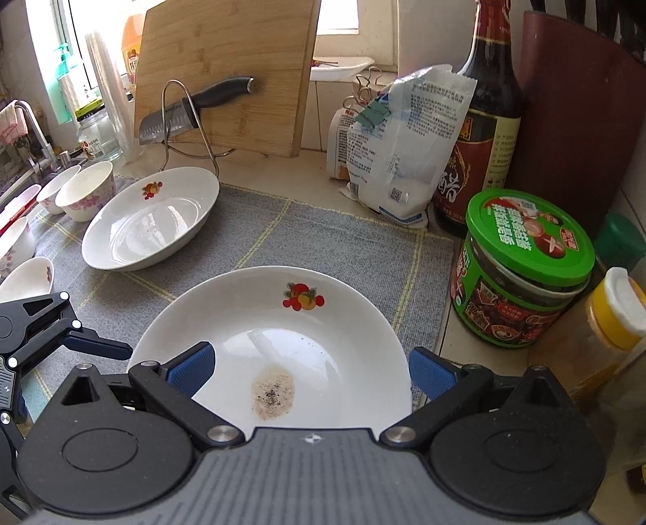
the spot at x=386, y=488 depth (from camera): 4 cm.
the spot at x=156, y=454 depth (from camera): 5 cm.
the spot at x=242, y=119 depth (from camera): 30 cm.
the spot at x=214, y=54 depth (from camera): 28 cm.
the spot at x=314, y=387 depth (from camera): 19 cm.
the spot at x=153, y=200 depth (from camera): 35 cm.
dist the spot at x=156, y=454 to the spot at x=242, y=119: 34 cm.
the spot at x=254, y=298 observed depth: 22 cm.
